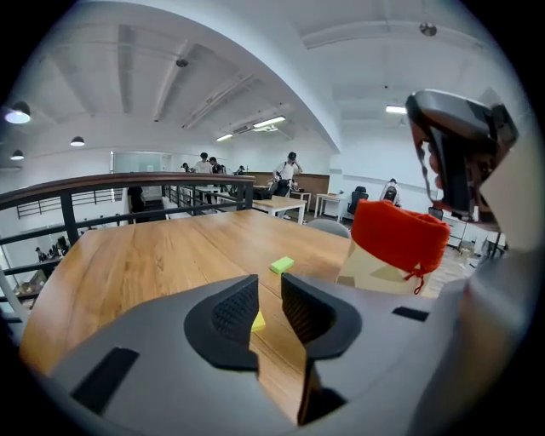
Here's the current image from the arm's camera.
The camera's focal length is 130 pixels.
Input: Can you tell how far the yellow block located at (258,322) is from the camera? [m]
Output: roughly 0.154 m
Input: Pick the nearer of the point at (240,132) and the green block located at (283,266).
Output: the green block located at (283,266)
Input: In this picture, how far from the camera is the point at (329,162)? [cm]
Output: roughly 368.7 cm
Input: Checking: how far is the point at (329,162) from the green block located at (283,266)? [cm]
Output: roughly 423.4 cm
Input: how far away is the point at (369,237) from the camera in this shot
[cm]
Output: roughly 16.4 cm
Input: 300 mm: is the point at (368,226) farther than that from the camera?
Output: no
